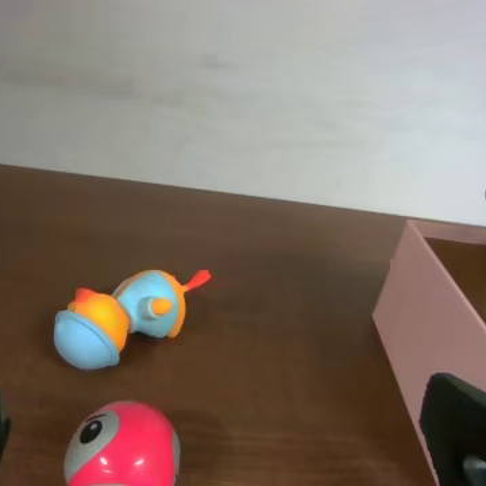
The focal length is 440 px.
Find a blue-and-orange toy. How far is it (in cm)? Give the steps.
Location: (143, 309)
Opposite edges: (55, 338), (183, 303)
Size in the image = √((183 - 55)² + (338 - 303)²) = 133 px
True size ≈ 9.7 cm
Distance from the camera = focal length × true size / size in the image = 440 × 9.7 / 133 = 32.1 cm
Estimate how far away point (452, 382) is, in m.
0.086
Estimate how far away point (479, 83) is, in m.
0.540
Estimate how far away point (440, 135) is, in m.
0.575
